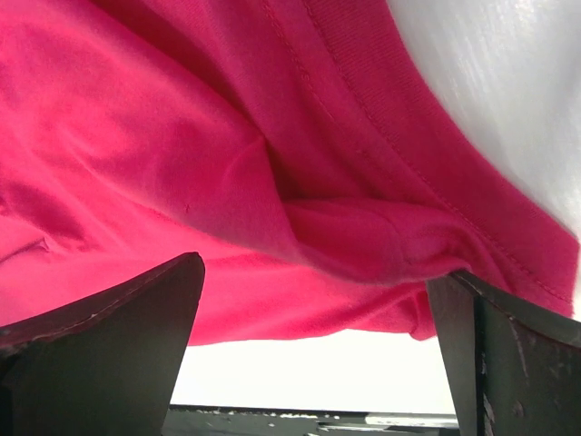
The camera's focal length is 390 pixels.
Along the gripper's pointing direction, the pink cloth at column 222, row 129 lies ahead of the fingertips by 0.021 m.
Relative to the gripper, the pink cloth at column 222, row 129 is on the left.
